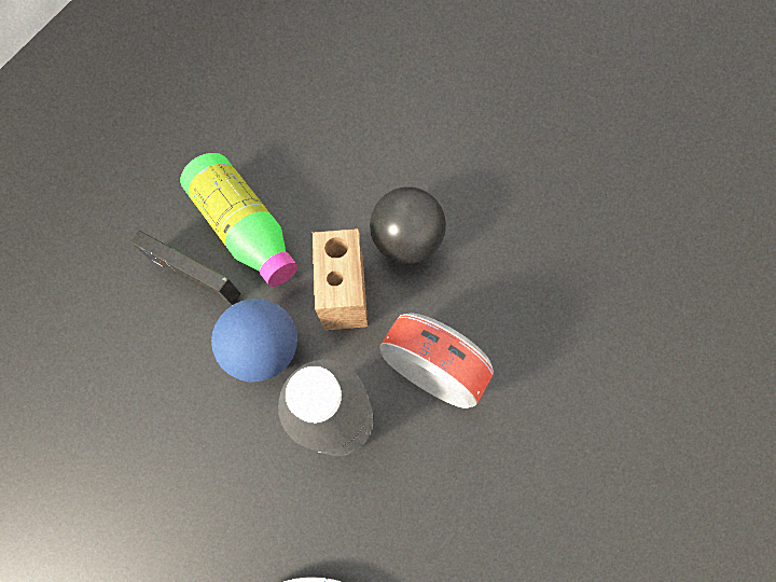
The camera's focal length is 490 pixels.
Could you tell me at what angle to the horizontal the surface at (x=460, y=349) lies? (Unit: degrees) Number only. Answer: 18
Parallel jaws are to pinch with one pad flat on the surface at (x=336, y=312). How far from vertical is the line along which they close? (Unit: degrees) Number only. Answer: 89
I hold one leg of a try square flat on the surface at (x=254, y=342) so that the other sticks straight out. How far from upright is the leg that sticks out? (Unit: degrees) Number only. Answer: 23
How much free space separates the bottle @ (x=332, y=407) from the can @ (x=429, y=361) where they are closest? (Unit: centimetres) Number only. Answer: 2.9
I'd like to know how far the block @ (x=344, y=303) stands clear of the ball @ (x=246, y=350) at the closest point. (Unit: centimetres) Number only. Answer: 2.1
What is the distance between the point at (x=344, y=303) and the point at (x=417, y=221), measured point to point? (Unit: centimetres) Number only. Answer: 9.0
